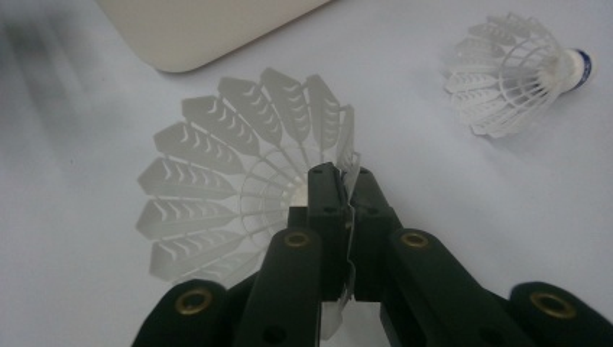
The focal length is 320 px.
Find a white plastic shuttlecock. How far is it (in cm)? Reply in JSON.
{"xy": [513, 70], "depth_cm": 19.7}
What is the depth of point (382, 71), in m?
0.215
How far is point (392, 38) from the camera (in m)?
0.228
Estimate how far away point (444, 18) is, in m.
0.236
